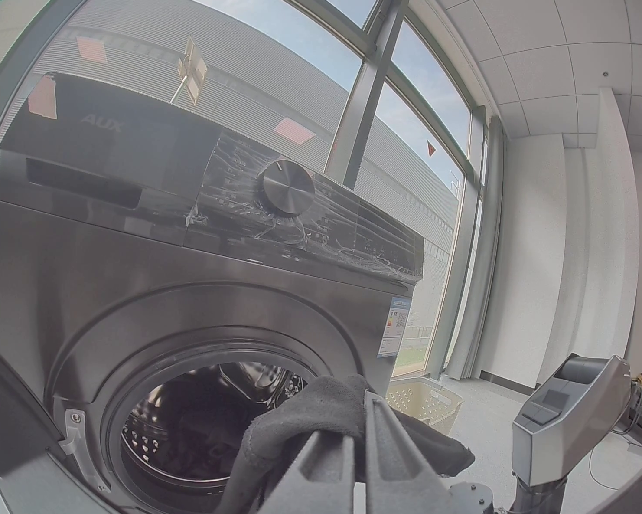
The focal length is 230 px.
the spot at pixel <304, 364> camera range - 28.2 cm.
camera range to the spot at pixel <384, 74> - 102.9 cm.
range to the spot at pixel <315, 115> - 101.2 cm.
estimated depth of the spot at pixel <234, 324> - 23.0 cm.
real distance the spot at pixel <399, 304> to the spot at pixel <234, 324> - 27.5 cm.
